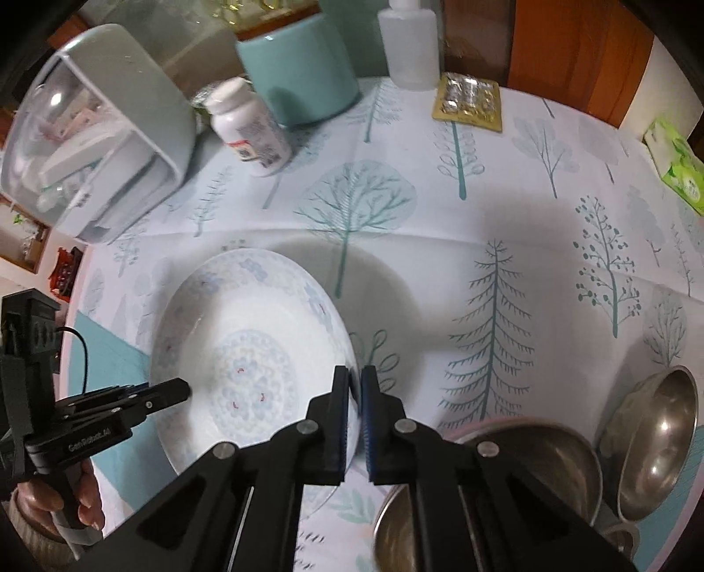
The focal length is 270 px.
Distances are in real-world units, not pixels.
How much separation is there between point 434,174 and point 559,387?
190 millimetres

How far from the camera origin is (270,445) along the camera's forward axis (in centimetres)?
6.9

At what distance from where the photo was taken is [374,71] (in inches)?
9.87

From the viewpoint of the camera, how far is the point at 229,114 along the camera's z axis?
0.529 ft

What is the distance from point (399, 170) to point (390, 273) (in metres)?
0.095

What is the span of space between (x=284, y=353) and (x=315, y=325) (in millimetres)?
29

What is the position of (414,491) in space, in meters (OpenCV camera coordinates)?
(0.016, 0.048, 0.055)

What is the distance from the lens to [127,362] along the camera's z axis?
8.86 inches

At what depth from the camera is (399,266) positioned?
7.26 inches

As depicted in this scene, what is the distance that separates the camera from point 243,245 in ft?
0.721

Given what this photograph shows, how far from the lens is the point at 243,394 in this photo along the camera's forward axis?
0.536 feet

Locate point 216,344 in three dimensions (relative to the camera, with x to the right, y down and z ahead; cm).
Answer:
(-10.1, 3.0, 17.9)

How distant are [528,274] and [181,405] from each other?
0.275m

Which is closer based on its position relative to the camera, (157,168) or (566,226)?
(566,226)

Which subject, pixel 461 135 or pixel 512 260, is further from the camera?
pixel 461 135

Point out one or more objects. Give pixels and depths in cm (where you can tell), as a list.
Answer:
- white pill bottle [251,128]: 17.9 cm
- gold blister pack [469,99]: 20.9 cm
- grey storage box [110,145]
- clear squeeze bottle [412,49]
- teal canister [304,66]
- green tissue pack [680,170]

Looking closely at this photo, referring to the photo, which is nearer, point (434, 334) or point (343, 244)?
point (434, 334)

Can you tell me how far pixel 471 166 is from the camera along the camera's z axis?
0.193 m
